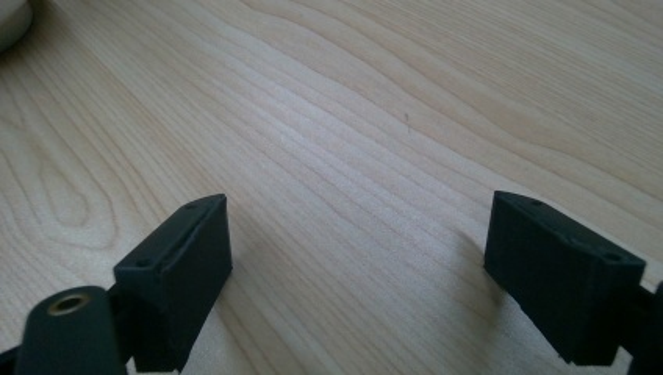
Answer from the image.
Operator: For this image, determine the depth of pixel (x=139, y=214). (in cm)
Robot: 11.1 cm
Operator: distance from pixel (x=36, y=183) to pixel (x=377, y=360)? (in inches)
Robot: 5.0 in
